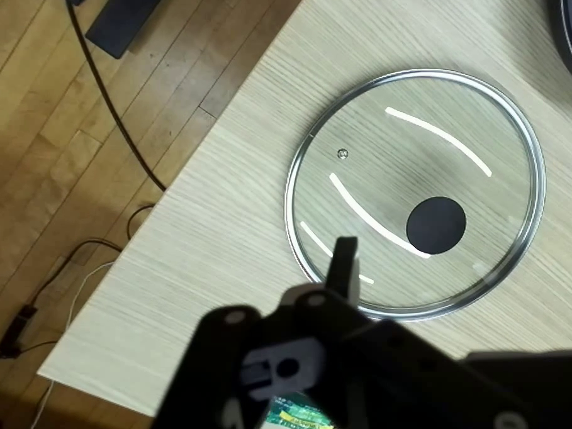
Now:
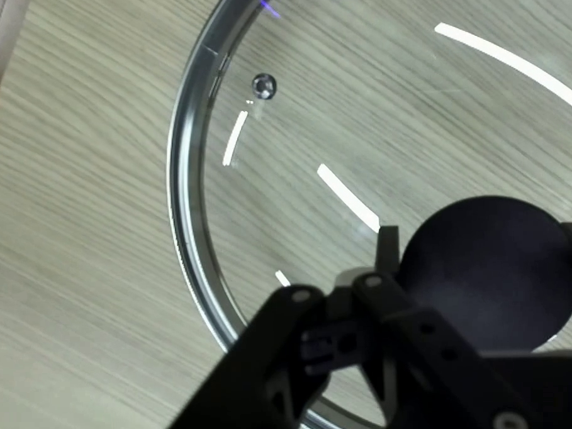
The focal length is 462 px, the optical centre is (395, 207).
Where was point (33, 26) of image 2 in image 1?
[214, 136]
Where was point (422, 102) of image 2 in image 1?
[419, 178]
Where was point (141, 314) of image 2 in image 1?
[244, 298]
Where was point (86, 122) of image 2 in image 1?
[234, 187]
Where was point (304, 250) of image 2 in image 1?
hidden
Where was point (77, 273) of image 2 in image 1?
[206, 275]
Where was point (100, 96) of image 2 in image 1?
[246, 173]
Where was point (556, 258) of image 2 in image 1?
moved
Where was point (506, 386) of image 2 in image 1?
on the gripper
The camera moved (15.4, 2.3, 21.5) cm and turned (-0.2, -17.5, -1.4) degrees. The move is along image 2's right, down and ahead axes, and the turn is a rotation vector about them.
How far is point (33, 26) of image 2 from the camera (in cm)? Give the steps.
In image 1: (214, 136)
Lens distortion: small
With the camera's turn undone = (214, 136) rotated by (0.2, 17.5, 1.4) degrees = (365, 137)
Disparity in x = 365 − 33 = 332 px
Pixels from centre = 365 − 395 = -30 px
Depth = (focal length × move right − pixels from centre × move ahead) / disparity = (462 × 15.4 − (-30) × 21.5) / 332 = (7114.8 − (-645)) / 332 = 7759.8 / 332 = 23.4 cm
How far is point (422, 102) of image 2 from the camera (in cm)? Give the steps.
In image 1: (419, 178)
Lens distortion: small
With the camera's turn undone = (419, 178) rotated by (0.2, 17.5, 1.4) degrees = (568, 177)
Disparity in x = 568 − 422 = 146 px
Pixels from centre = 568 − 395 = 173 px
Depth = (focal length × move right − pixels from centre × move ahead) / disparity = (462 × 15.4 − 173 × 21.5) / 146 = (7114.8 − 3719.5) / 146 = 3395.3 / 146 = 23.3 cm
